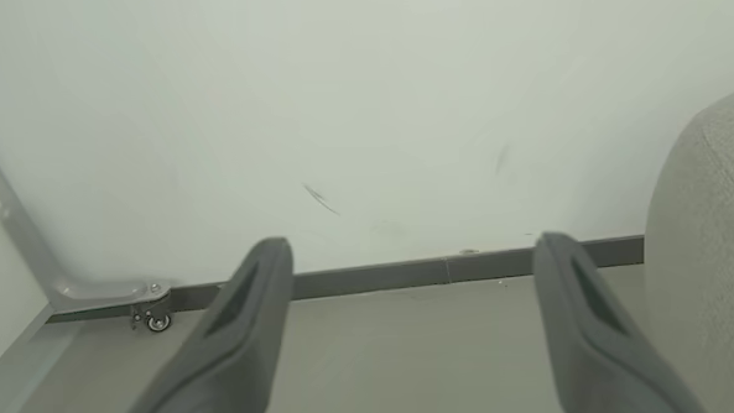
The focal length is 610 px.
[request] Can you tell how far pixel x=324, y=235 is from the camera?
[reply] 35.9 in.
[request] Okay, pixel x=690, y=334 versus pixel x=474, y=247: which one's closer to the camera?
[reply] Pixel x=690, y=334.
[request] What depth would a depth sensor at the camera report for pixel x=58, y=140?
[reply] 36.1 in.
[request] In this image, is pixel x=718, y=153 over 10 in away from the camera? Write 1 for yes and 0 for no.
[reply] 1
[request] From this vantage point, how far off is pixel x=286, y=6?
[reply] 30.0 in.
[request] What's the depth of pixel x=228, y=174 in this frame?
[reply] 35.1 in.
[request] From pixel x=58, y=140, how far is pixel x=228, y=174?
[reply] 10.1 in.
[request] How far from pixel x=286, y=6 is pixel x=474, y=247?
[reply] 15.8 in.
